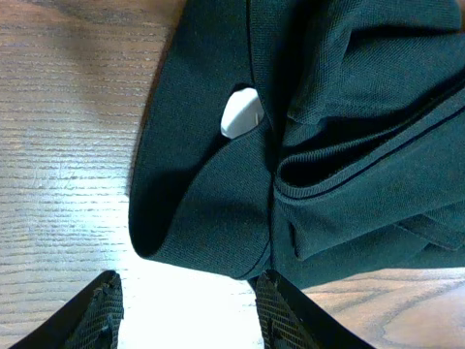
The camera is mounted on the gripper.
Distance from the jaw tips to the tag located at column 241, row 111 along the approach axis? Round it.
That'd be 9 centimeters.
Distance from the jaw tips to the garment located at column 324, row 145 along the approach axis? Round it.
That'd be 7 centimeters.
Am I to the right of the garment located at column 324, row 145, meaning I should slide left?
no
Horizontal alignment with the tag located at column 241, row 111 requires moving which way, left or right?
Right for the tag located at column 241, row 111.
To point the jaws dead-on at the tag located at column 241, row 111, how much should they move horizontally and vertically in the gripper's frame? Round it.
Go 3 centimeters to the right and 3 centimeters up.
